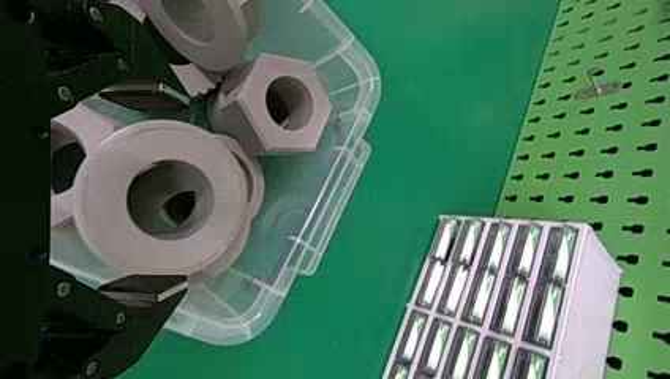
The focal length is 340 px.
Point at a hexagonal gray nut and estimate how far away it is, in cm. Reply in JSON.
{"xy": [271, 130], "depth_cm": 30.1}
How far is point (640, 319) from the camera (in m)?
0.45
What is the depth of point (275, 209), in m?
0.34
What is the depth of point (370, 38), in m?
0.51
